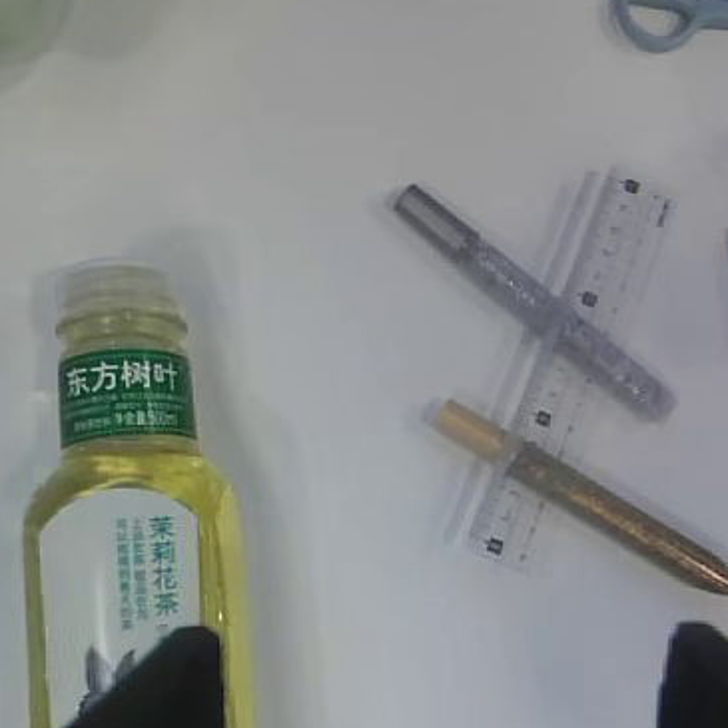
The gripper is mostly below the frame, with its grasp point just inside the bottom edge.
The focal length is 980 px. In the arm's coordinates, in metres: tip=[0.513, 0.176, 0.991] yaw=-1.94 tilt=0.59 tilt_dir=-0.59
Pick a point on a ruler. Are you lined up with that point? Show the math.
Ruler: at (621, 236)
Going straight down, the gripper lands at: (338, 654)
Gap right in the picture: about 0.103 m
Gap up in the picture: about 0.157 m
Picture right, in the arm's axes = (cos(yaw), sin(yaw)) = (cos(-1.94), sin(-1.94)) = (-0.361, -0.933)
Picture up, in the arm's axes = (-sin(yaw), cos(yaw)) = (0.933, -0.361)
Move = gap right * picture right + gap up * picture up = 0.103 * (-0.361, -0.933) + 0.157 * (0.933, -0.361) = (0.109, -0.153) m
New position = tip + move = (0.513, 0.176) + (0.109, -0.153) = (0.622, 0.023) m
Distance to move = sqrt(0.109^2 + (-0.153)^2) = 0.188 m
Lined up (within 0.02 m)? 0.188 >= 0.02, so no
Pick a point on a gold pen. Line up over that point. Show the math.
Gold pen: at (667, 547)
Going straight down, the gripper lands at: (338, 654)
Gap right in the picture: about 0.118 m
Gap up in the picture: about 0.038 m
Picture right, in the arm's axes = (cos(yaw), sin(yaw)) = (cos(-1.94), sin(-1.94)) = (-0.361, -0.933)
Picture up, in the arm's axes = (-sin(yaw), cos(yaw)) = (0.933, -0.361)
Move = gap right * picture right + gap up * picture up = 0.118 * (-0.361, -0.933) + 0.038 * (0.933, -0.361) = (-0.007, -0.124) m
New position = tip + move = (0.513, 0.176) + (-0.007, -0.124) = (0.506, 0.052) m
Distance to move = sqrt((-0.007)^2 + (-0.124)^2) = 0.124 m
Lined up before the move (within 0.02 m)? 0.124 >= 0.02, so no
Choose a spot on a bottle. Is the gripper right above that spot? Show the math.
Bottle: at (130, 541)
Going straight down, the gripper lands at: (338, 654)
Gap right in the picture: about -0.063 m
Gap up in the picture: about 0.032 m
Picture right, in the arm's axes = (cos(yaw), sin(yaw)) = (cos(-1.94), sin(-1.94)) = (-0.361, -0.933)
Picture up, in the arm's axes = (-sin(yaw), cos(yaw)) = (0.933, -0.361)
Move = gap right * picture right + gap up * picture up = -0.063 * (-0.361, -0.933) + 0.032 * (0.933, -0.361) = (0.053, 0.047) m
New position = tip + move = (0.513, 0.176) + (0.053, 0.047) = (0.566, 0.223) m
Distance to move = sqrt(0.053^2 + 0.047^2) = 0.071 m
Lined up (within 0.02 m)? 0.071 >= 0.02, so no
